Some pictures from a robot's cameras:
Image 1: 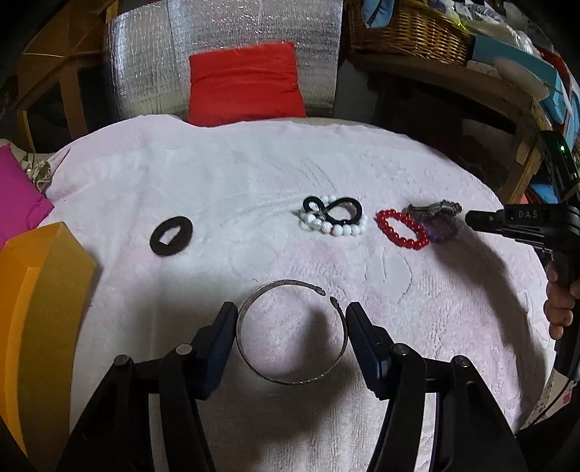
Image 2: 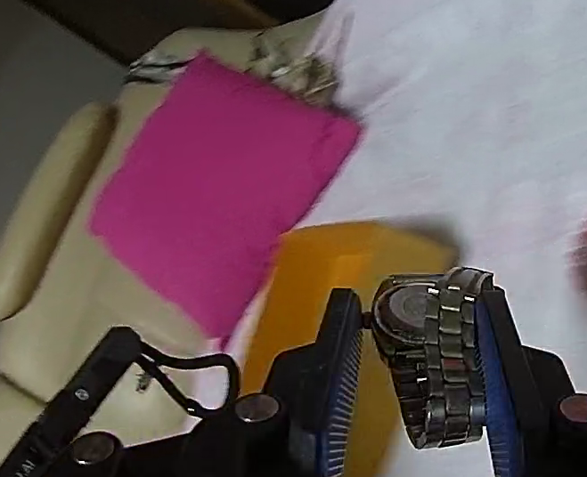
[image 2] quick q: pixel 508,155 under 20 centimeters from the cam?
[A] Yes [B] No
B
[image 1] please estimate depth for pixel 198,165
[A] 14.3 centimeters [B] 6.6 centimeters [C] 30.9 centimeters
C
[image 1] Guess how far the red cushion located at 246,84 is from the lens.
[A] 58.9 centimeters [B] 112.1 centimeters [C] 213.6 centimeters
A
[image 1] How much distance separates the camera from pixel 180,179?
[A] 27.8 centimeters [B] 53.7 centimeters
A
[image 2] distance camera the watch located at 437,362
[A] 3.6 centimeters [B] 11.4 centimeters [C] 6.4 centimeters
B
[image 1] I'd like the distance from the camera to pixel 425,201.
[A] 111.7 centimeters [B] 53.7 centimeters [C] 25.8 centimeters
C
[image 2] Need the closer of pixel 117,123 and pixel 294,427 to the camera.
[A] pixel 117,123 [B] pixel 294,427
B
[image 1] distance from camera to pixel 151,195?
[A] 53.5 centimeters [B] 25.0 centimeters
B
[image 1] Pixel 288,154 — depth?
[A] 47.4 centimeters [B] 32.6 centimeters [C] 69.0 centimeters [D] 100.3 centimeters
B
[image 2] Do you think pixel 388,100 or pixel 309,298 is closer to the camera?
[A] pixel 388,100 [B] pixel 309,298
B
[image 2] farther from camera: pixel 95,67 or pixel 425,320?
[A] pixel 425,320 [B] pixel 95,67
B
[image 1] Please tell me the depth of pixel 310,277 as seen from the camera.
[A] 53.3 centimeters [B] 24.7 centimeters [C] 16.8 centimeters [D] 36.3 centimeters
C
